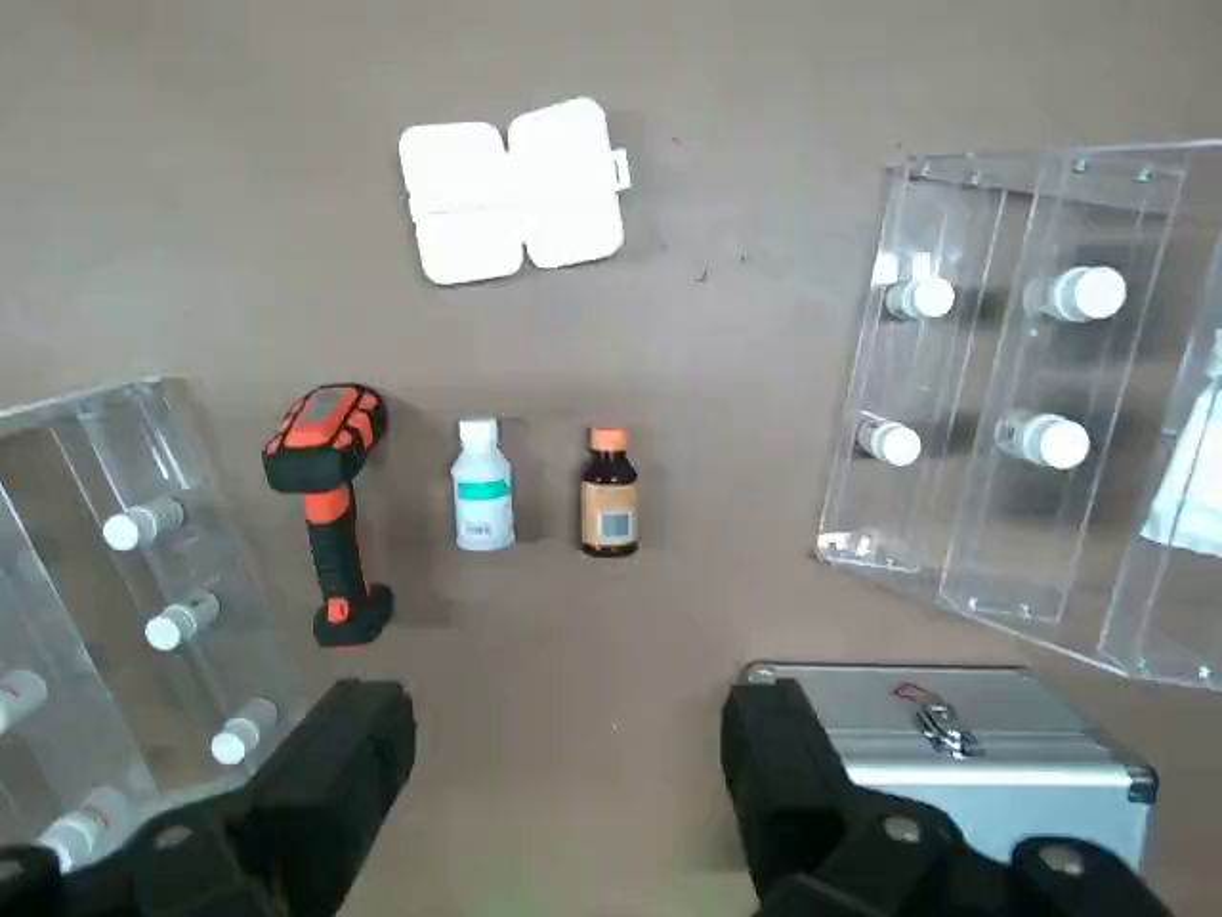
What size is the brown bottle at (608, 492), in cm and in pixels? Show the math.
Actual size ≈ 9.8 cm
Endpoints: (607, 428), (610, 556)
Size in pixels = √((610 − 607)² + (556 − 428)²) = 128 px
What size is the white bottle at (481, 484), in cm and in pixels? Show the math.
Actual size ≈ 9.9 cm
Endpoints: (478, 419), (485, 548)
Size in pixels = √((485 − 478)² + (548 − 419)²) = 129 px
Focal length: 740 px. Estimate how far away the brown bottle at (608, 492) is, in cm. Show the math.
Depth = focal length × actual size / size in pixels = 740 × 9.8 / 128 = 56.7 cm
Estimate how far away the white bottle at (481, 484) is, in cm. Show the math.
Depth = focal length × actual size / size in pixels = 740 × 9.9 / 129 = 56.8 cm
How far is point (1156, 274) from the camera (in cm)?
55.3
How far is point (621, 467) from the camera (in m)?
0.565
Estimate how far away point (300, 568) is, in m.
0.616
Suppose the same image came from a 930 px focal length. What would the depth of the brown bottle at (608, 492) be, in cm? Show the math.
Depth = focal length × actual size / size in pixels = 930 × 9.8 / 128 = 71.2 cm
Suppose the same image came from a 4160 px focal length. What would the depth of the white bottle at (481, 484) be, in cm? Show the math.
Depth = focal length × actual size / size in pixels = 4160 × 9.9 / 129 = 319.3 cm
